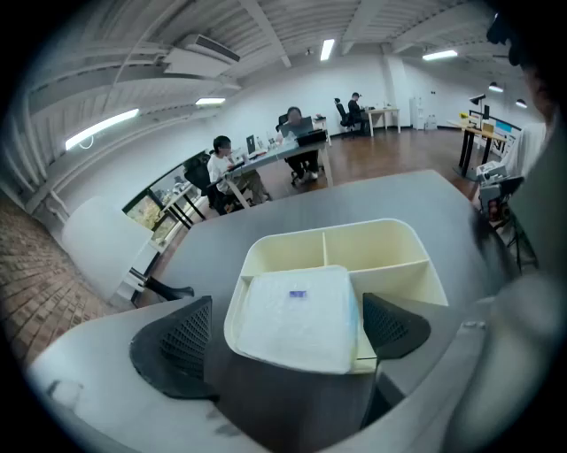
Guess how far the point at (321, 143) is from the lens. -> About 1056 millimeters
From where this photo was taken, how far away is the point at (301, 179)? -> About 2153 millimeters
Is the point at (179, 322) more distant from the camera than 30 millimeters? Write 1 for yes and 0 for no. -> 1
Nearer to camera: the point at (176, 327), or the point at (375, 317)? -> The point at (176, 327)
